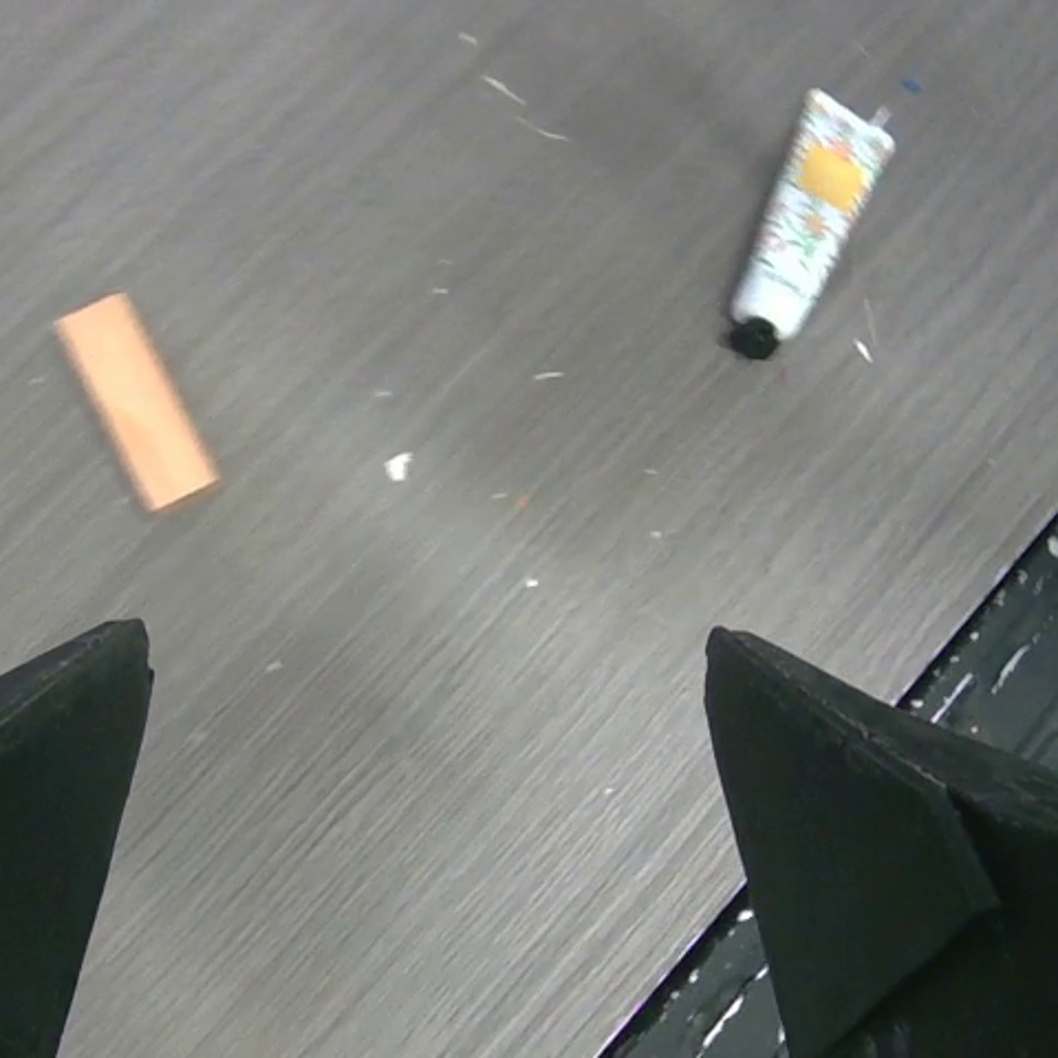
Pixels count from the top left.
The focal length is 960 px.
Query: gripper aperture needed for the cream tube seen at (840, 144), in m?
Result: 0.031m or so.
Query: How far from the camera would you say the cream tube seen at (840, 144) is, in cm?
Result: Roughly 36.7cm.
